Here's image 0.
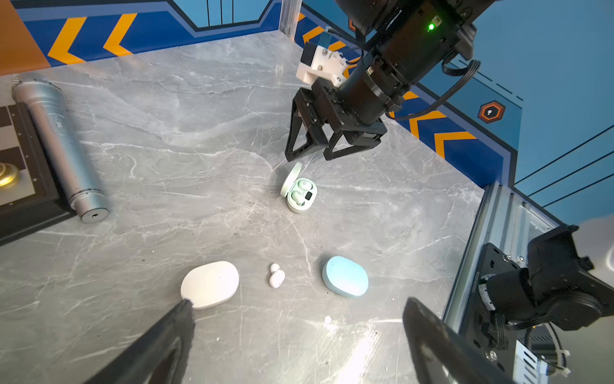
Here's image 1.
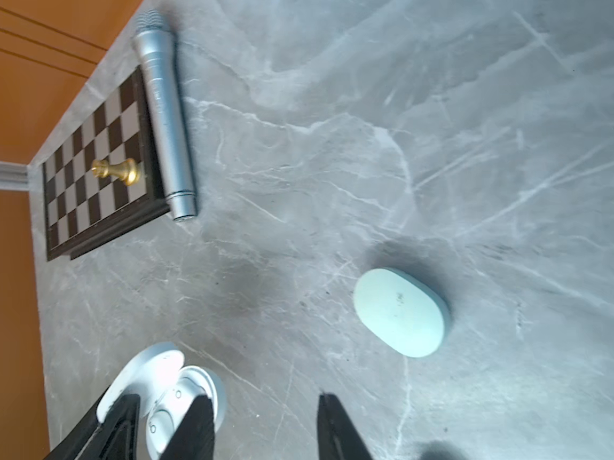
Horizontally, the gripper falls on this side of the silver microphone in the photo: right
